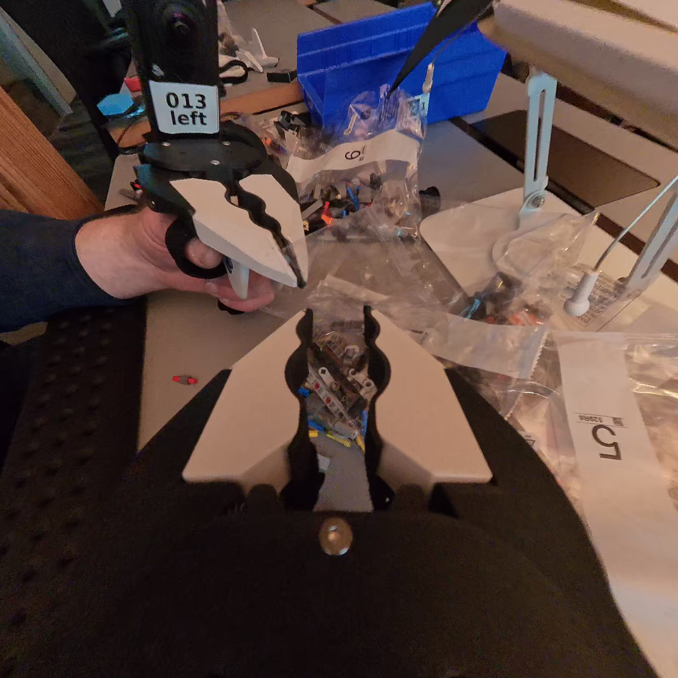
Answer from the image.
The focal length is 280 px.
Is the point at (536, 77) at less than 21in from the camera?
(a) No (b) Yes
b
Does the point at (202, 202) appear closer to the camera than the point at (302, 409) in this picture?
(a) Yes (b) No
b
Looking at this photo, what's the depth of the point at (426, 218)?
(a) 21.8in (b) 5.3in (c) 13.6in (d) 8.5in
c
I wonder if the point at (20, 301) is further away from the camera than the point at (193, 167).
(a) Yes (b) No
a
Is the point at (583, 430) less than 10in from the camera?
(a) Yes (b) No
a
